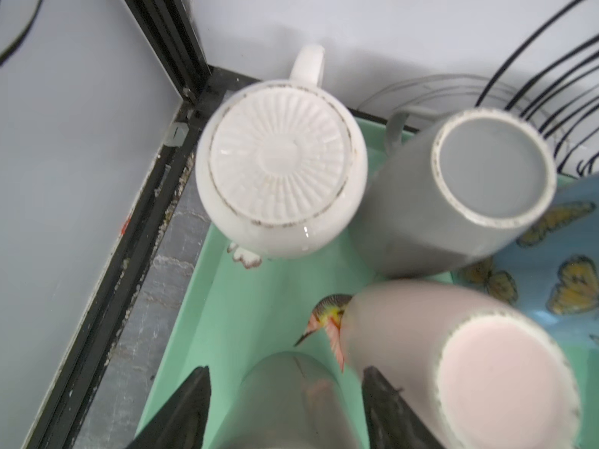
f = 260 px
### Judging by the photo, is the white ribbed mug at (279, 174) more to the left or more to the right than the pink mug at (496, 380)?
Left.

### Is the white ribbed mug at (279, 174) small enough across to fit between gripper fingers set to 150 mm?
Yes.

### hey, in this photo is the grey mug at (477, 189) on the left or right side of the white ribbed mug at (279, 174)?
Right.

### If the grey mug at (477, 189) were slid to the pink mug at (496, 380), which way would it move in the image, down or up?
Down.

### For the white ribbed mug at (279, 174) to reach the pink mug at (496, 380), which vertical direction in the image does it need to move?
Down.

